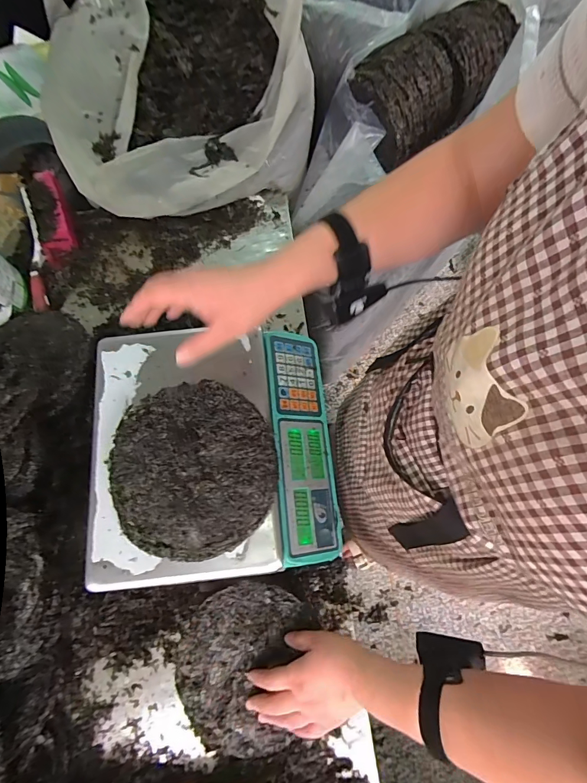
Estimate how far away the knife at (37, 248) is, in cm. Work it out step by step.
Edges: (24, 185), (37, 311)
Actual span parallel to the image plane ≈ 25.8 cm
Apparent span = sqrt((37 - 24)^2 + (311 - 185)^2) = 127 px
Focal length ≈ 380 px
Distance = focal length * actual span / apparent span = 380 * 25.8 / 127 = 77.2 cm
